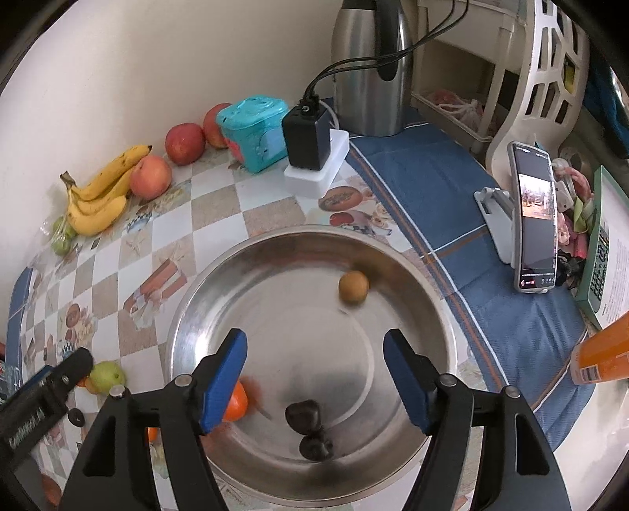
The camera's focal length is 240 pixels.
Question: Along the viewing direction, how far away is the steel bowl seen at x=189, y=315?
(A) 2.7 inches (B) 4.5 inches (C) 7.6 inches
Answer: C

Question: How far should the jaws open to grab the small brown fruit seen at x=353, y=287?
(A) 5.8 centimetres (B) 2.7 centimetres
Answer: B

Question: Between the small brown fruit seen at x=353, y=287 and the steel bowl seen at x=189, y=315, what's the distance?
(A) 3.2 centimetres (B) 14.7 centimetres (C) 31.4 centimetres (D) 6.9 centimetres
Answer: B

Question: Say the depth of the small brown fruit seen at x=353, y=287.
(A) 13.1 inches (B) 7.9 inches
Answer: B

